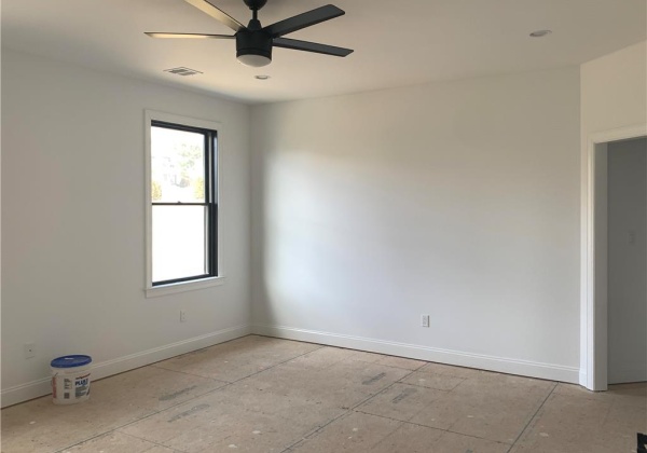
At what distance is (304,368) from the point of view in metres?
4.87

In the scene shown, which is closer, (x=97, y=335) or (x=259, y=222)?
(x=97, y=335)

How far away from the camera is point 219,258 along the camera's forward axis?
5840mm

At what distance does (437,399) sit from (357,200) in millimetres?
2222

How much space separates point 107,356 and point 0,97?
2.29 metres

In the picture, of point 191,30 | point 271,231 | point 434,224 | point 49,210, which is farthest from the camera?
point 271,231

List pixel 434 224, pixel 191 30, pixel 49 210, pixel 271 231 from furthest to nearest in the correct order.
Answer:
1. pixel 271 231
2. pixel 434 224
3. pixel 49 210
4. pixel 191 30

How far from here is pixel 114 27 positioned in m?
3.44

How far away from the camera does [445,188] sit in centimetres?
496

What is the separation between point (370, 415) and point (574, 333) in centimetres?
195

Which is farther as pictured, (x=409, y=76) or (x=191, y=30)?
(x=409, y=76)

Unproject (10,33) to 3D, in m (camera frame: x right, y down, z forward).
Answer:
(-2.14, -1.31, 3.56)

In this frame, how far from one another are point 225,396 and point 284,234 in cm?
229

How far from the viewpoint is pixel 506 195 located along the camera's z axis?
468 cm

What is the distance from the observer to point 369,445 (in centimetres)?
326

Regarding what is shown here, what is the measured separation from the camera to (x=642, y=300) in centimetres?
453

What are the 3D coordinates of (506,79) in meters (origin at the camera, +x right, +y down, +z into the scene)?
(1.63, -1.31, 4.65)

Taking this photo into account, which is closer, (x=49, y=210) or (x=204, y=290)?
(x=49, y=210)

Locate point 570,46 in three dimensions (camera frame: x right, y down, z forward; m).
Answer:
(1.82, -1.32, 3.84)

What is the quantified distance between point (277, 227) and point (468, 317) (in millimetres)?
2391

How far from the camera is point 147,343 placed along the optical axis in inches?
197

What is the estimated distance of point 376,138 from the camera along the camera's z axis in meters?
5.33

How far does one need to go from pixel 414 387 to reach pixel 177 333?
2.48m
